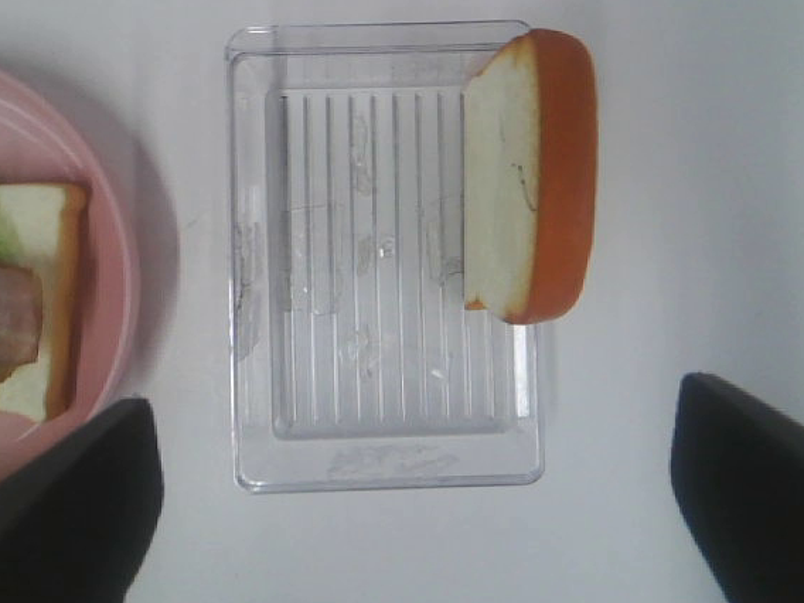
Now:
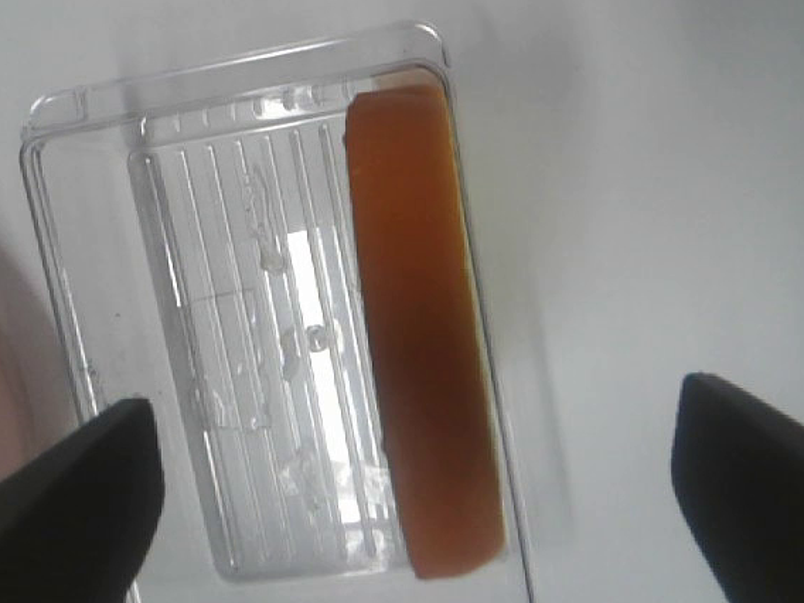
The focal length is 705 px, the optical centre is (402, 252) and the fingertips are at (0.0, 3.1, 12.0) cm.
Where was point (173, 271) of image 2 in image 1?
[283, 184]
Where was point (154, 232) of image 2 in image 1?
[275, 154]
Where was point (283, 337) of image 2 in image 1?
[361, 243]
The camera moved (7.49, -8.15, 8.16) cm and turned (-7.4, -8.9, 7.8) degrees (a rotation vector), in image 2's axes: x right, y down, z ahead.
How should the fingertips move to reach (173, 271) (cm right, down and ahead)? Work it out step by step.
Same point in image 1: (283, 184)
Lens distortion: small
Without the rotation = (283, 184) rotated by (7.4, 8.9, -7.8) degrees = (378, 102)
Disparity in x = 378 - 173 = 205 px
Pixels from centre = 378 - 402 = -24 px
Depth = (focal length * move right - pixels from centre * move ahead) / disparity = (705 * 7.49 - (-24) * 8.16) / 205 = (5280.45 - (-195.84)) / 205 = 5476.29 / 205 = 26.7 cm
Right of the camera = (x - centre x) * depth / focal length = (173 - 402) * 26.7 / 705 = -8.7 cm
Down from the camera = (y - centre y) * depth / focal length = (271 - 252) * 26.7 / 705 = 0.7 cm
Offset = (right, down, depth) - fingertips = (-8.7, 0.7, 26.7) - (0.0, 3.1, 12.0) = (-8.7, -2.4, 14.7) cm
Between the fingers? no
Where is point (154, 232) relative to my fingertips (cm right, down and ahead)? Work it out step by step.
Same point in image 1: (275, 154)
Lens distortion: small
Without the rotation = (275, 154) rotated by (7.4, 8.9, -7.8) degrees = (366, 73)
Disparity in x = 366 - 154 = 212 px
Pixels from centre = 366 - 402 = -36 px
Depth = (focal length * move right - pixels from centre * move ahead) / disparity = (705 * 7.49 - (-36) * 8.16) / 212 = (5280.45 - (-293.76)) / 212 = 5574.21 / 212 = 26.3 cm
Right of the camera = (x - centre x) * depth / focal length = (154 - 402) * 26.3 / 705 = -9.3 cm
Down from the camera = (y - centre y) * depth / focal length = (232 - 252) * 26.3 / 705 = -0.7 cm
Offset = (right, down, depth) - fingertips = (-9.3, -0.7, 26.3) - (0.0, 3.1, 12.0) = (-9.3, -3.8, 14.3) cm
Between the fingers? no
